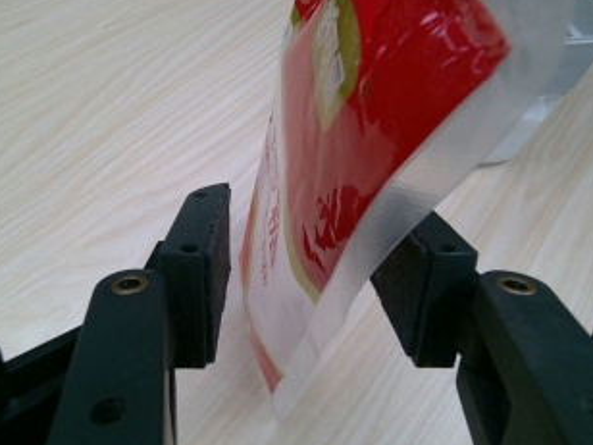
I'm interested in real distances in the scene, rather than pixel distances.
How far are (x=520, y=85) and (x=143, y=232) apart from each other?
23.8 centimetres

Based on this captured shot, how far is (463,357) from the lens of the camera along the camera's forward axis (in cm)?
8.2

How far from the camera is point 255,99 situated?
328 mm

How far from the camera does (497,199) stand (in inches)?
11.67

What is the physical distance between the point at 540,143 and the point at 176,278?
33.7 centimetres

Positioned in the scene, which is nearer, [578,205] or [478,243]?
[478,243]

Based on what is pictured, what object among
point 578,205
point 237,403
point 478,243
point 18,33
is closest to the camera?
point 237,403

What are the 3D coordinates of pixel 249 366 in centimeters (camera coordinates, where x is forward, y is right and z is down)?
(21.4, -2.4, 7.4)

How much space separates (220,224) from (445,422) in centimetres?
17.8

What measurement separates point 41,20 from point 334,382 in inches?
15.20

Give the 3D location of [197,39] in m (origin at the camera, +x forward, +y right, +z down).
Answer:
(0.363, -0.088, -0.162)

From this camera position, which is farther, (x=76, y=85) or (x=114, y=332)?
(x=76, y=85)

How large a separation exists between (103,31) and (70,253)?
0.224m

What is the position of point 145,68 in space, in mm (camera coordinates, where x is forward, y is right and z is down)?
(334, -124, -126)

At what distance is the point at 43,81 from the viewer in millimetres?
313

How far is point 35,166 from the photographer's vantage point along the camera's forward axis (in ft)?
0.880

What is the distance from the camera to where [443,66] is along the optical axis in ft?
0.162

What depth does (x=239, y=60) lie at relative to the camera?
352 mm

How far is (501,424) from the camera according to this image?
0.224 ft

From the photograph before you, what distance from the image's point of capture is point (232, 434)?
0.197m

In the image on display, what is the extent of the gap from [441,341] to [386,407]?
0.144 m

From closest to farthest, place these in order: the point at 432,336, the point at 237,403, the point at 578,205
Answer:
the point at 432,336
the point at 237,403
the point at 578,205

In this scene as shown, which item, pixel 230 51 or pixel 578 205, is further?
pixel 230 51
